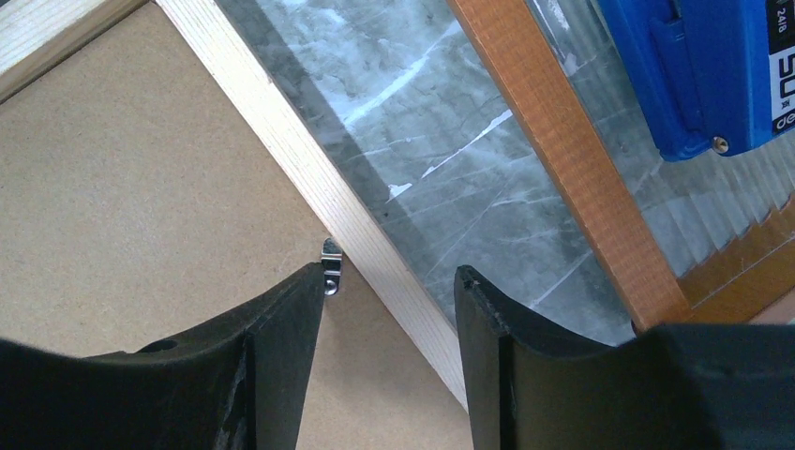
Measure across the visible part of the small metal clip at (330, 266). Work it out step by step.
Actual span ≈ 2.1 cm
Edge pixels: (329, 295), (332, 240)
Span in the image = sqrt((332 - 329)^2 + (295 - 240)^2) = 55 px
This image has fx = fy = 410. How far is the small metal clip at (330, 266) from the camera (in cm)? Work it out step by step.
Depth = focal length * actual span / span in the image = 410 * 2.1 / 55 = 15.7 cm
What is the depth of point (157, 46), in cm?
13.3
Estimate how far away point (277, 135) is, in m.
0.136
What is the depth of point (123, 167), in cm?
13.8
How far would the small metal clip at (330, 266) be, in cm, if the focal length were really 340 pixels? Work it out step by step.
Depth = focal length * actual span / span in the image = 340 * 2.1 / 55 = 13.0 cm
